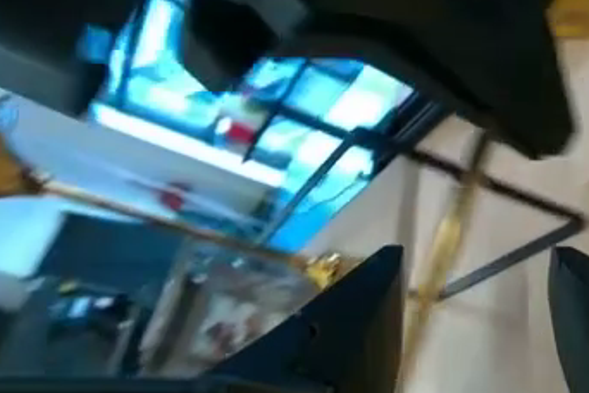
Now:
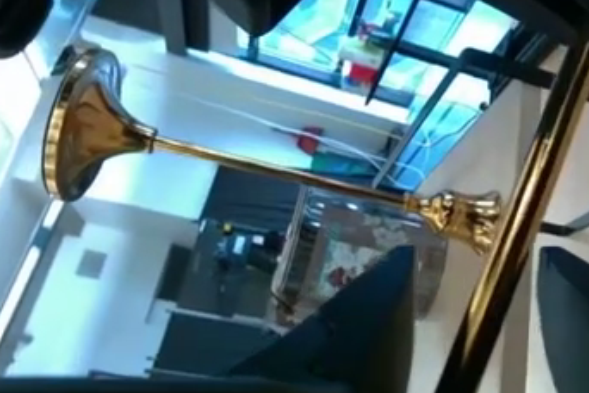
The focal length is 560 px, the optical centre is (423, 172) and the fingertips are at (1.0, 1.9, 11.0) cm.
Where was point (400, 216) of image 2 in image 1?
[283, 276]
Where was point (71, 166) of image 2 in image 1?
out of view
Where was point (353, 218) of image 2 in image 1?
[238, 274]
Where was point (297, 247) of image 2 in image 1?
[179, 300]
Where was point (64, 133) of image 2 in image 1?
out of view
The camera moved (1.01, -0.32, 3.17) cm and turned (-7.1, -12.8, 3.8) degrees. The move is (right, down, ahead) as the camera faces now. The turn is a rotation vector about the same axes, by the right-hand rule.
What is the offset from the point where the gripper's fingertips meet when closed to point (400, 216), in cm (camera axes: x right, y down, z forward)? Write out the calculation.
Same point in image 1: (283, 276)
Lens distortion: small
Without the rotation = (283, 276) rotated by (7.1, 12.8, -3.8) degrees = (417, 208)
Disparity in x = 417 - 400 = 17 px
Pixels from centre = 417 - 423 = -6 px
Depth = (focal length × move right - pixels from centre × move ahead) / disparity = (560 × 1.01 - (-6) × 3.17) / 17 = (565.6 - (-19.02)) / 17 = 584.62 / 17 = 34.4 cm
Right of the camera = (x - centre x) × depth / focal length = (400 - 423) × 34.4 / 560 = -1.4 cm
Down from the camera = (y - centre y) × depth / focal length = (216 - 172) × 34.4 / 560 = 2.7 cm
From the fingertips = (right, down, depth) - fingertips = (-1.4, 2.7, 34.4) - (1.0, 1.9, 11.0) = (-2.4, 0.8, 23.4) cm
If I closed now, would that point be between the fingertips? no
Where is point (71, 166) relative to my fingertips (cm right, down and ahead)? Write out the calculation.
Same point in image 1: out of view, so can't triangulate
Estimated depth ≈ 22.7 cm
Right of the camera ≈ -14.5 cm
Down from the camera ≈ -0.3 cm
From the fingertips = (right, down, depth) - fingertips = (-14.5, -0.3, 22.7) - (1.0, 1.9, 11.0) = (-15.5, -2.2, 11.7) cm
If I closed now, would that point be between the fingertips? no
